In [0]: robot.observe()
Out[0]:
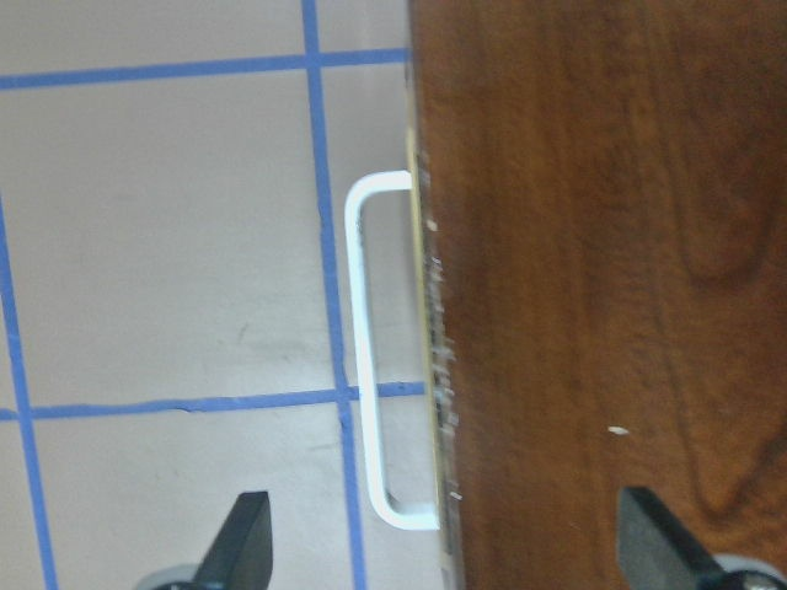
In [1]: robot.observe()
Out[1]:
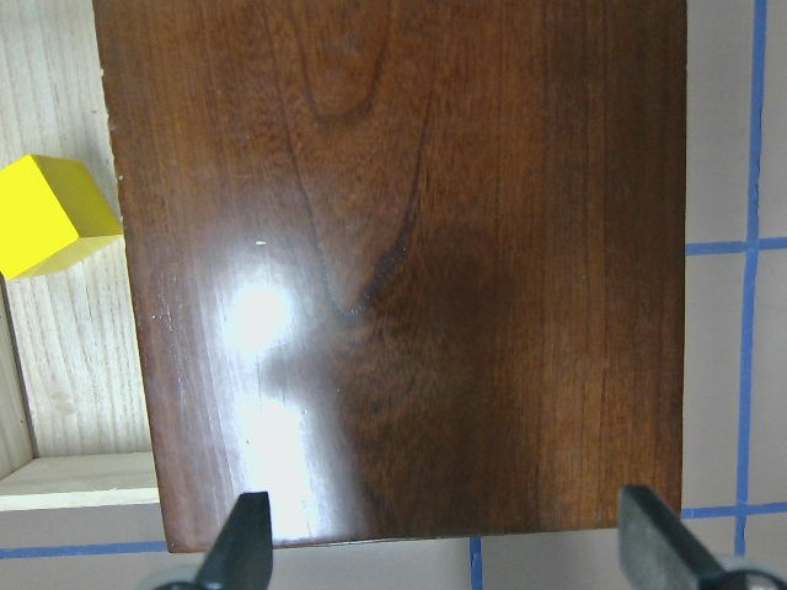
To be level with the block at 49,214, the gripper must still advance 14.8 cm.
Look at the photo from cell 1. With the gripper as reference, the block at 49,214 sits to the left.
